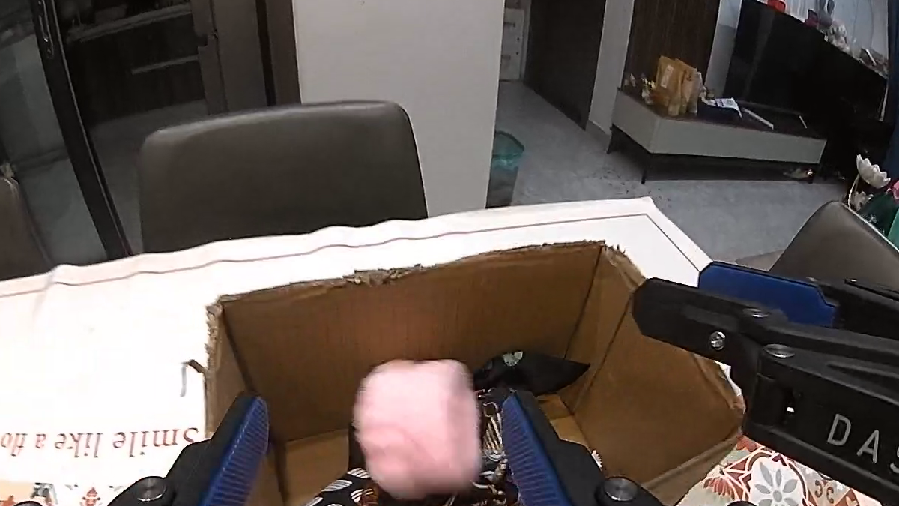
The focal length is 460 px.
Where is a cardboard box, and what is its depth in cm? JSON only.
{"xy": [661, 413], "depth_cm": 22.3}
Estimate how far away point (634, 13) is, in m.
1.859
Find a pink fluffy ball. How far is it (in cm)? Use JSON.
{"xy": [416, 413], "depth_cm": 23.1}
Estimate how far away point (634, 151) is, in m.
2.150
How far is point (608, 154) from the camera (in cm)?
237.3
